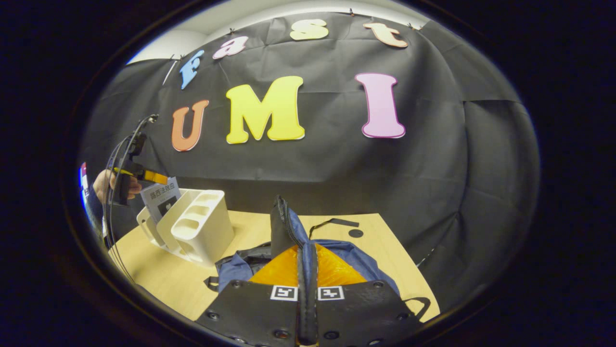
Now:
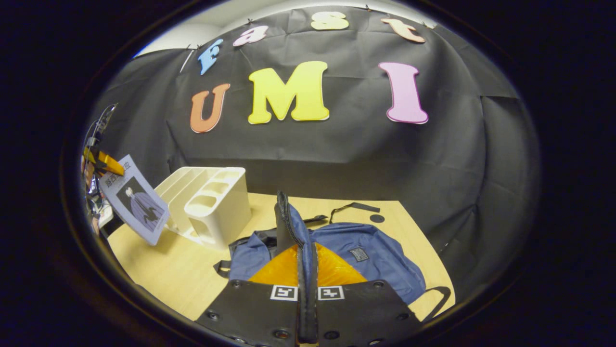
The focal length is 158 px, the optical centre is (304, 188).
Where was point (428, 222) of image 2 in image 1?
[407, 233]
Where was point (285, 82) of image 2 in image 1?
[260, 99]
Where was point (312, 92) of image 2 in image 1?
[287, 110]
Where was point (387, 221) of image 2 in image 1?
[365, 235]
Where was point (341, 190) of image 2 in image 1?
[319, 207]
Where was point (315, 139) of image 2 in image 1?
[291, 158]
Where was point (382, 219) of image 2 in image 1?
[361, 233]
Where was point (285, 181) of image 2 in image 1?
[264, 201]
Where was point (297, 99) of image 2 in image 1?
[272, 118]
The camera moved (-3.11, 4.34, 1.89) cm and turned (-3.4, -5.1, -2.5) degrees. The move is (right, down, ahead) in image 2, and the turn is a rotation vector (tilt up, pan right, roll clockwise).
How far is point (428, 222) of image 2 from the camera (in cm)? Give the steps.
Same point in image 1: (407, 233)
Lens distortion: too large to triangulate
Depth: about 54.0 cm
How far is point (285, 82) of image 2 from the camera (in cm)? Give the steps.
Same point in image 1: (260, 99)
Lens distortion: too large to triangulate
Depth: about 50.7 cm
